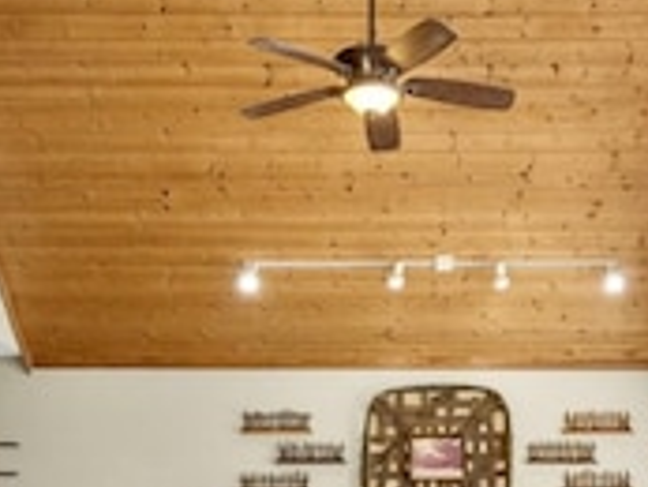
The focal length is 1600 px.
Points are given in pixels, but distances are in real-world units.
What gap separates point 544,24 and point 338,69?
2.13m

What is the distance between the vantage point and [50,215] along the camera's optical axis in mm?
8281

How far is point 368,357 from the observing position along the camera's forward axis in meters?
9.28

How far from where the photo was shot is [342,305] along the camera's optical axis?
893 cm

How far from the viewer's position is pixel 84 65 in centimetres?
746

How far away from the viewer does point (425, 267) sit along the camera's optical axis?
8634 millimetres

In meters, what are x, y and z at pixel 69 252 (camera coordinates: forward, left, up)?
(8.57, 1.34, -0.06)

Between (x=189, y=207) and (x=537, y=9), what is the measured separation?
2138mm

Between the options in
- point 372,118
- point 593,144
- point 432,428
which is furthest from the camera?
point 432,428

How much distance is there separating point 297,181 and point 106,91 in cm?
106

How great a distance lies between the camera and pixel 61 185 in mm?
8094

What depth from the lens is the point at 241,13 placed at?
7.20m

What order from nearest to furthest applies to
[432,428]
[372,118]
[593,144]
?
[372,118] → [593,144] → [432,428]

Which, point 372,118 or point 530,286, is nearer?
point 372,118

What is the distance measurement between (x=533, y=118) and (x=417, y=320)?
179cm

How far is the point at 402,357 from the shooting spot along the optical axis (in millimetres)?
9262

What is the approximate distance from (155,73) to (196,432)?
2.66 metres

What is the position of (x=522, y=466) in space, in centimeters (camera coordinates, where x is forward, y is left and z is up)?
(922, -116, -130)

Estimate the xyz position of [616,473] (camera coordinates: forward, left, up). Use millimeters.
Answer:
(9202, -1707, -1344)

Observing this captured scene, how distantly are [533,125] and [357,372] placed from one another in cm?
227

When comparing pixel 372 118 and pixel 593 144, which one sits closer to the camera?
pixel 372 118

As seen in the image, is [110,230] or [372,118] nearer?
[372,118]

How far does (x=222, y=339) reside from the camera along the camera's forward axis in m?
9.20
